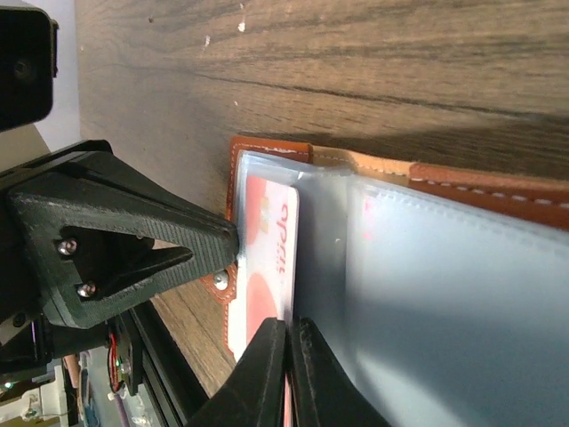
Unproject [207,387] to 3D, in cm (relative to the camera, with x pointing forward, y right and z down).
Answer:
(20.7, -4.5, 10.5)

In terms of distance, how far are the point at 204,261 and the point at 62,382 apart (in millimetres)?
1371

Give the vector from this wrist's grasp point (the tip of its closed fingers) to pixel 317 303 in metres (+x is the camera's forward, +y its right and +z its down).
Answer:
(0.005, 0.009, -0.008)

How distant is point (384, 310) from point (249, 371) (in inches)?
1.54

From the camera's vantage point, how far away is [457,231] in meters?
0.070

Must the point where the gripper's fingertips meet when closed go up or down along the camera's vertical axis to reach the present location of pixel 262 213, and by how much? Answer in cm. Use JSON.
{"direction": "up", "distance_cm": 3.5}

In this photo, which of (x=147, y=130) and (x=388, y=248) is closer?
(x=388, y=248)

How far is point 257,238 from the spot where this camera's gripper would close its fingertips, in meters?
0.037

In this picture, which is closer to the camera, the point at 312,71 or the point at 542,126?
the point at 542,126

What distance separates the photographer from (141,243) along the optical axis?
17.5 centimetres

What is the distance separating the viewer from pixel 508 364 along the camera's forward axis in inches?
2.48

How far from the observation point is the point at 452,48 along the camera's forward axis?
7.5 cm

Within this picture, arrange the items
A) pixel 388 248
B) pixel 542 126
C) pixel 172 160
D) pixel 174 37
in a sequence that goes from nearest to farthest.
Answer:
pixel 542 126, pixel 388 248, pixel 174 37, pixel 172 160

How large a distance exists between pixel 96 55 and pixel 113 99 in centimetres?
9.5

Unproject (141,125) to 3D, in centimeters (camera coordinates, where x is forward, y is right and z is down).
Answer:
(26.9, -11.0, -6.8)

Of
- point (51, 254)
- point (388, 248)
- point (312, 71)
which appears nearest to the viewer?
point (388, 248)

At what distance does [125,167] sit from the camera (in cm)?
15.0

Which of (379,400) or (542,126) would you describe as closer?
(542,126)

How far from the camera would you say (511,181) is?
6.6 cm

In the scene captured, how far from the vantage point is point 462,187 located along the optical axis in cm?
7.3

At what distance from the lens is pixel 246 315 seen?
0.129 metres

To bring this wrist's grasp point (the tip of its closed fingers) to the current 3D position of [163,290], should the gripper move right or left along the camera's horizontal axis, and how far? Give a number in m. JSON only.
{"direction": "left", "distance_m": 0.052}

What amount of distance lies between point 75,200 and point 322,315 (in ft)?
0.315

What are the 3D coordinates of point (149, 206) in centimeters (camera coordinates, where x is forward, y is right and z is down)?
(13.2, -5.1, -0.3)

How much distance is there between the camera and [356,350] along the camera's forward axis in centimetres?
9.6

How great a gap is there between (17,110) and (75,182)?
3.4cm
